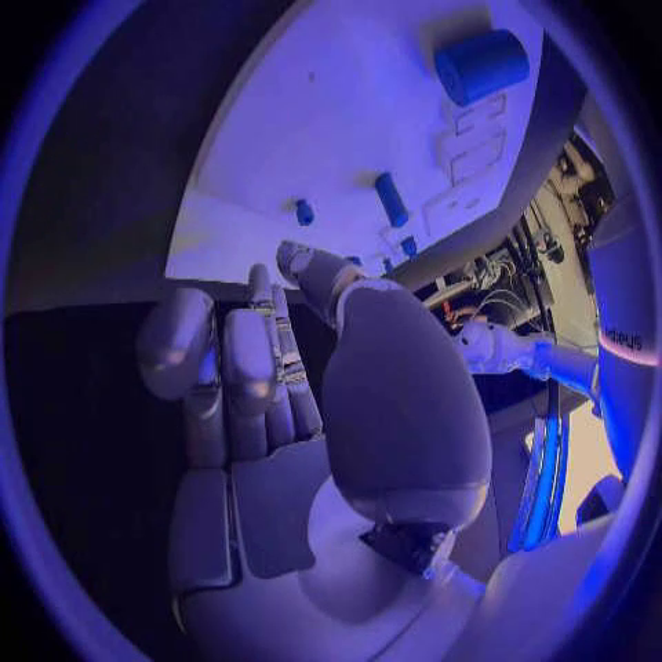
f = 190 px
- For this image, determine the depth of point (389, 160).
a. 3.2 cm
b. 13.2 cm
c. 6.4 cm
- b.
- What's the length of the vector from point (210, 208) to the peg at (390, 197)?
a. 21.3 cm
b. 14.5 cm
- b.
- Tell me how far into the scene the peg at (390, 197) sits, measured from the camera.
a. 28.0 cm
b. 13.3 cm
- b.
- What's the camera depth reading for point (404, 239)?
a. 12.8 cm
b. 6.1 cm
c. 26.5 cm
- c.
